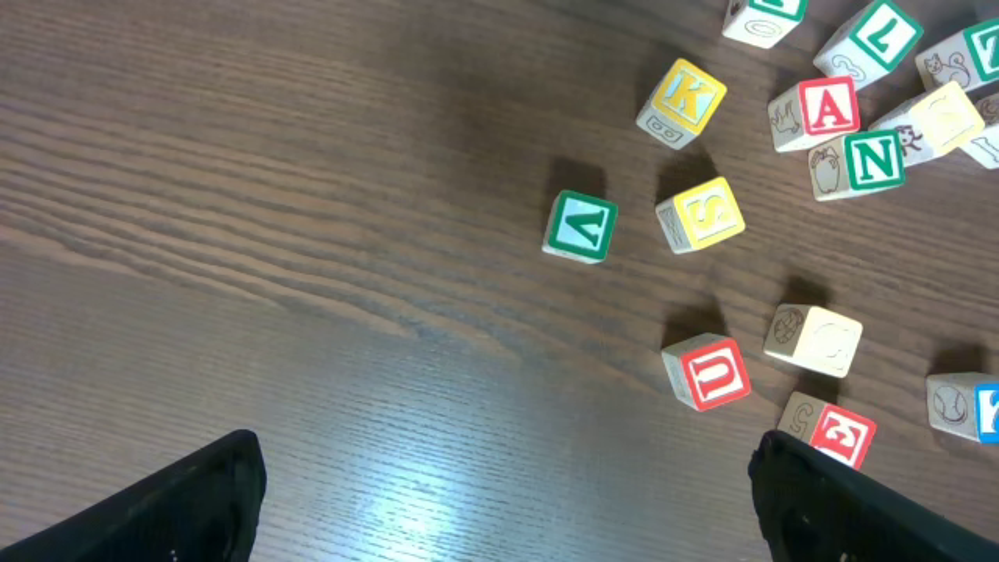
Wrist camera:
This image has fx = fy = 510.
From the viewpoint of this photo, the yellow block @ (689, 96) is 260 mm away.
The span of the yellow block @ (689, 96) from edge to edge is 30 mm.
